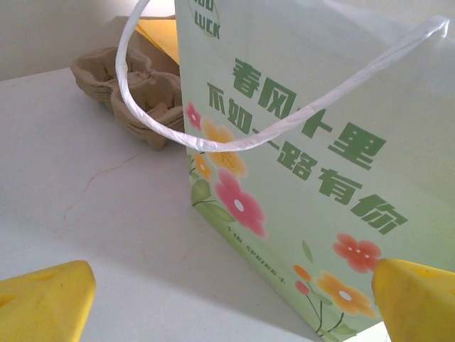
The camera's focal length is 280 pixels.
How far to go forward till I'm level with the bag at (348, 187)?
For the fingertips to be even with the bag at (348, 187), the arm must advance 2.0 in.
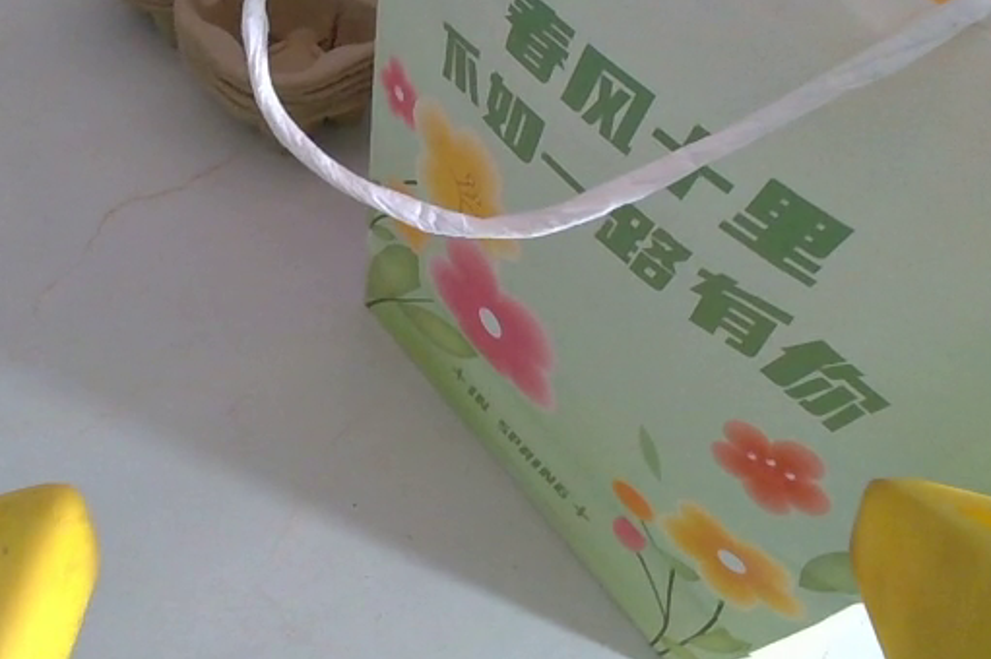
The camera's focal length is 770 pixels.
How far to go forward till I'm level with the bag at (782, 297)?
For the fingertips to be even with the bag at (782, 297), the arm must advance 2.5 in.
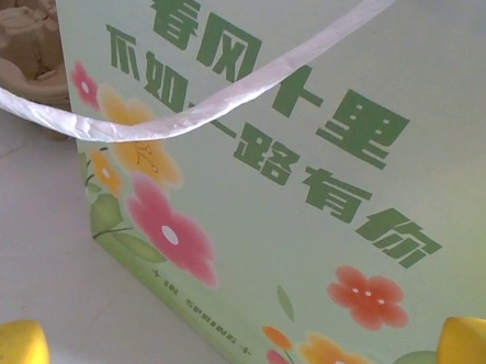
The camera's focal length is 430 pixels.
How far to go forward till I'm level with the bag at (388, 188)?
For the fingertips to be even with the bag at (388, 188), the arm must advance 1.5 in.
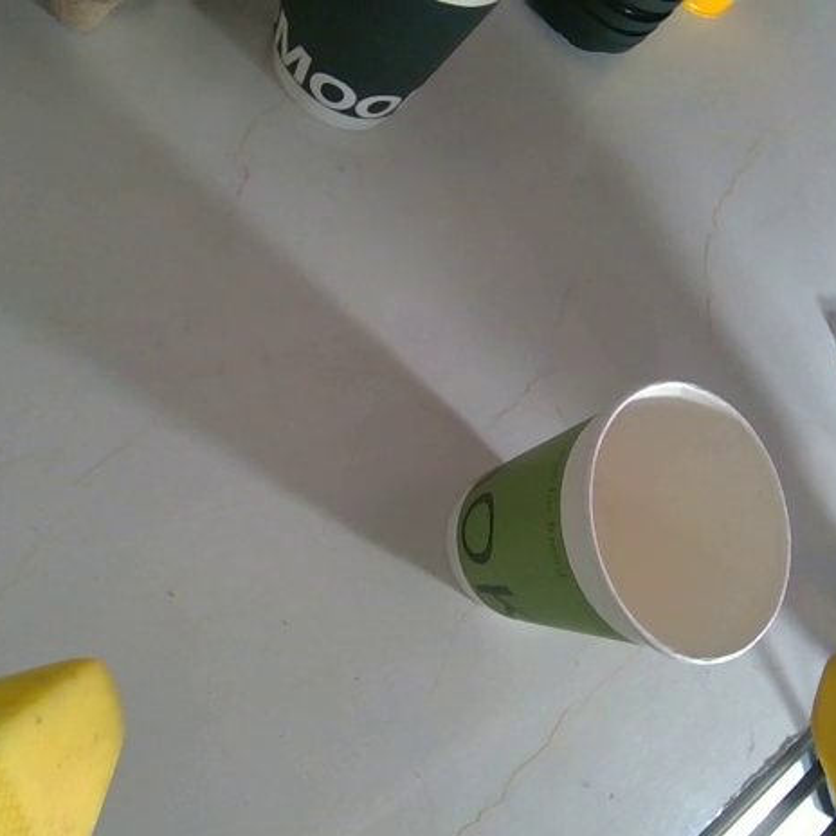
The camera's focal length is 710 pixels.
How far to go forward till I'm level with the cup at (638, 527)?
For the fingertips to be even with the cup at (638, 527), the arm must advance 6.4 in.
